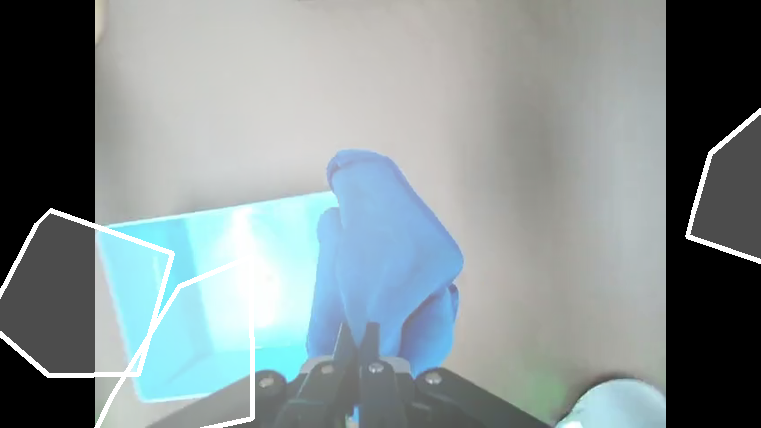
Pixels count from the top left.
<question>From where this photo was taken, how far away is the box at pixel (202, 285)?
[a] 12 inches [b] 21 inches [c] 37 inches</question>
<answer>[b]</answer>
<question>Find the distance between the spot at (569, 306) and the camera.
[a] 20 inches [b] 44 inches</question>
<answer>[a]</answer>
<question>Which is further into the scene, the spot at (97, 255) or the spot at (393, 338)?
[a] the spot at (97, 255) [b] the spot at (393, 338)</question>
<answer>[a]</answer>
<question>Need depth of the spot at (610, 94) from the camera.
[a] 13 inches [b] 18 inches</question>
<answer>[b]</answer>
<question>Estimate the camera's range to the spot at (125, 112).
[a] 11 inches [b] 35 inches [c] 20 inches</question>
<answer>[c]</answer>
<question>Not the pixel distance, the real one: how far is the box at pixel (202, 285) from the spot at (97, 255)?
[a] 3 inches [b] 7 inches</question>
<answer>[b]</answer>
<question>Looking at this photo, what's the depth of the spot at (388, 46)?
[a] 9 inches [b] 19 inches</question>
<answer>[b]</answer>
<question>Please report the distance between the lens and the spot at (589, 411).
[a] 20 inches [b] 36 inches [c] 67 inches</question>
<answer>[a]</answer>
